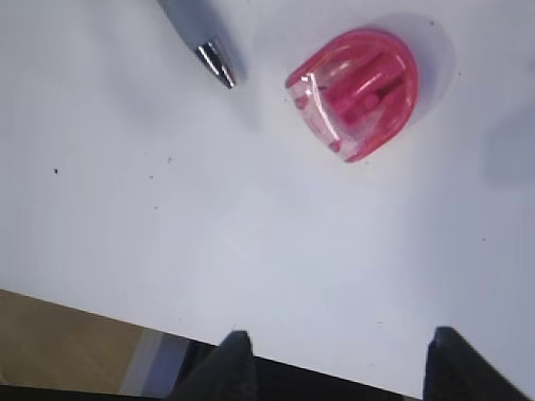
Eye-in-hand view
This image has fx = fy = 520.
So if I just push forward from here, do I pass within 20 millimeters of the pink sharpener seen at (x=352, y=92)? Nope.
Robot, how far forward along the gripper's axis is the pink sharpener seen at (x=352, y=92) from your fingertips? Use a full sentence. The along-axis distance from the fingertips to the pink sharpener seen at (x=352, y=92) works out to 70 millimeters.
